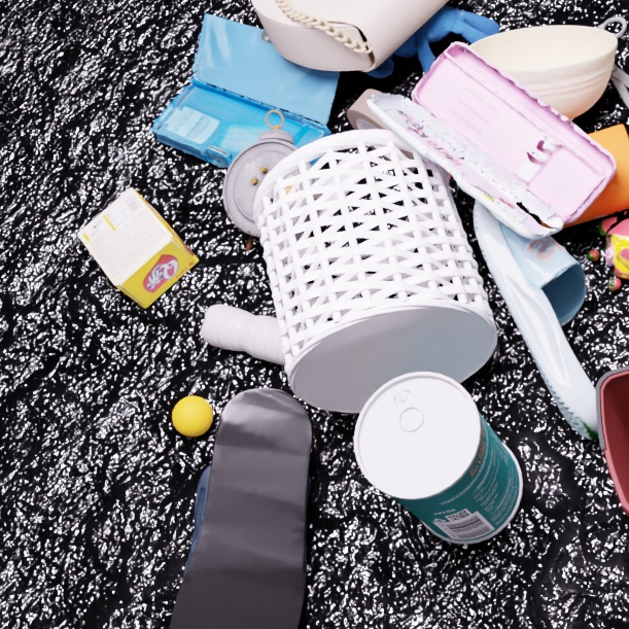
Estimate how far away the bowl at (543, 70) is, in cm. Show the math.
Edge pixels: (470, 47), (617, 47)
Physical size across the line of sight ≈ 14.8 cm
Apparent size = 617 - 470 = 147 px
Focal length ≈ 940 px
Depth = focal length * physical size / apparent size = 940 * 14.8 / 147 = 94.6 cm
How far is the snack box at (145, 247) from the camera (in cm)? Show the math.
Edge pixels: (102, 210), (170, 287)
Physical size across the line of sight ≈ 11.5 cm
Apparent size = sqrt((170 - 102)^2 + (287 - 210)^2) = 103 px
Depth = focal length * physical size / apparent size = 940 * 11.5 / 103 = 105.0 cm
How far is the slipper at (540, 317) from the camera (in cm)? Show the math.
Edge pixels: (478, 202), (596, 437)
Physical size across the line of sight ≈ 23.0 cm
Apparent size = sqrt((596 - 478)^2 + (437 - 202)^2) = 263 px
Depth = focal length * physical size / apparent size = 940 * 23.0 / 263 = 82.2 cm
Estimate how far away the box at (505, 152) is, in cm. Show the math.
Edge pixels: (419, 80), (584, 211)
Physical size across the line of sight ≈ 18.5 cm
Apparent size = sqrt((584 - 419)^2 + (211 - 80)^2) = 211 px
Depth = focal length * physical size / apparent size = 940 * 18.5 / 211 = 82.4 cm
